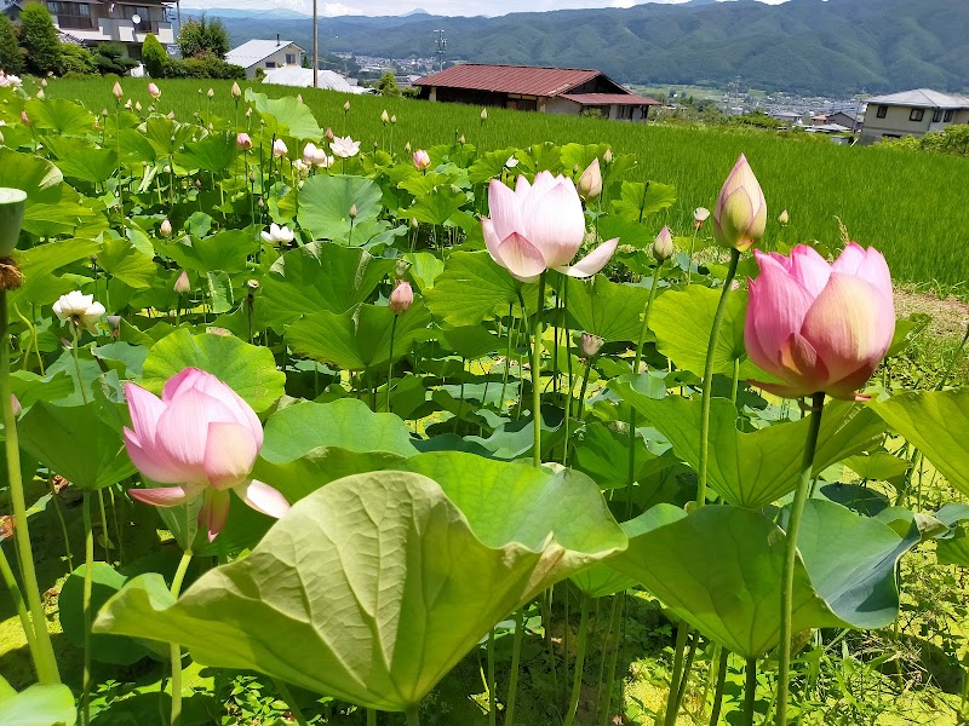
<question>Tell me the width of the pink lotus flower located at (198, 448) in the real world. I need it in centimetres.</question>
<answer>My estimate is 19.5cm.</answer>
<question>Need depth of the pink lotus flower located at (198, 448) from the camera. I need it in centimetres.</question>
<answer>Maybe 105.7cm.</answer>
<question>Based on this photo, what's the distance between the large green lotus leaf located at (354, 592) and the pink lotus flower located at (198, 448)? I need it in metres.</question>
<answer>They're about 0.211m apart.</answer>
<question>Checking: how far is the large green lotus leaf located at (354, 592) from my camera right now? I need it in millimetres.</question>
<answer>Somewhere near 1054mm.</answer>
